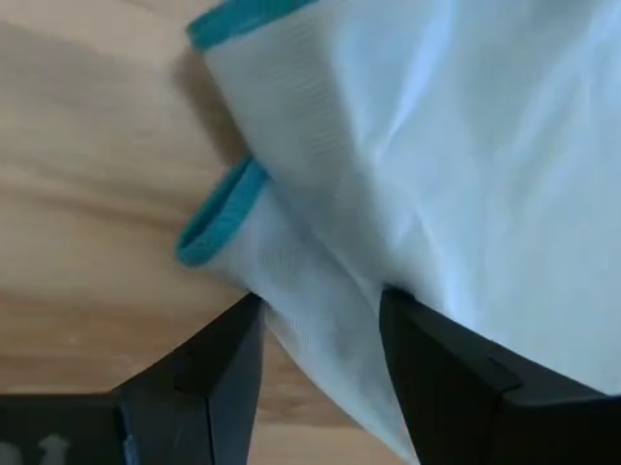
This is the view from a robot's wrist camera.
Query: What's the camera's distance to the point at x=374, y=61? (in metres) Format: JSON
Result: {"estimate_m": 0.111}
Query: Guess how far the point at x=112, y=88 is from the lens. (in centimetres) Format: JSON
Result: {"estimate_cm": 9.5}
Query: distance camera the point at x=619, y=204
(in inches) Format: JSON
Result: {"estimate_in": 6.2}
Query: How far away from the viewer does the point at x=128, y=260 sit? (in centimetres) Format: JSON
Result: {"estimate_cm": 10.1}
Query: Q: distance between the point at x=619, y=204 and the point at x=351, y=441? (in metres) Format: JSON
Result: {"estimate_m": 0.126}
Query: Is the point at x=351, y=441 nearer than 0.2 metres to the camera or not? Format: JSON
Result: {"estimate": true}
